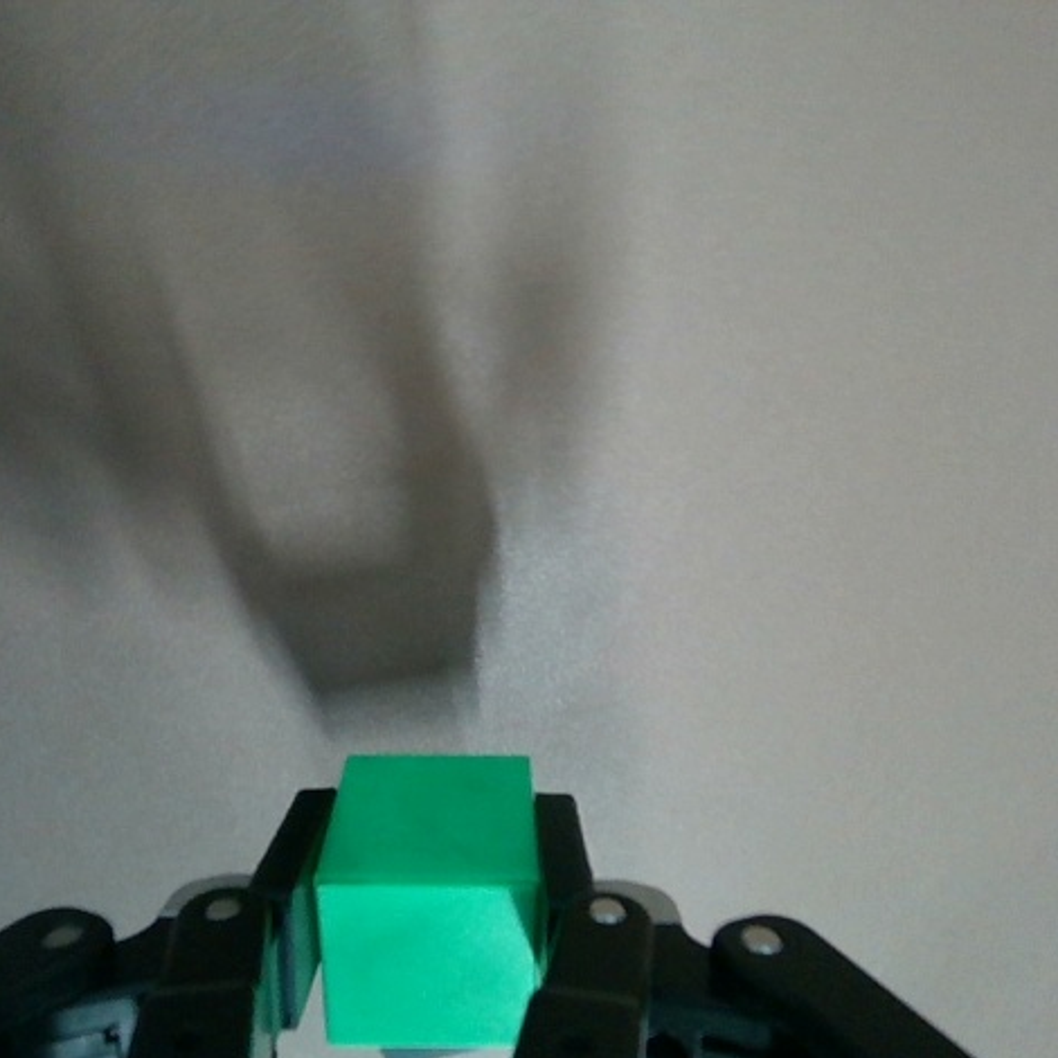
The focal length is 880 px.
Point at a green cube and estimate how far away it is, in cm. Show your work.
Pixel: (426, 883)
Edges: (318, 902), (541, 902)
Size in the image = 541 - 318 = 223 px
Physical size: about 3.3 cm
Depth = focal length * physical size / size in the image = 880 * 3.3 / 223 = 13.0 cm
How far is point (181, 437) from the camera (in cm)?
15.1
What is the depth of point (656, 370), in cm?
15.6
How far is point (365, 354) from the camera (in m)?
0.15
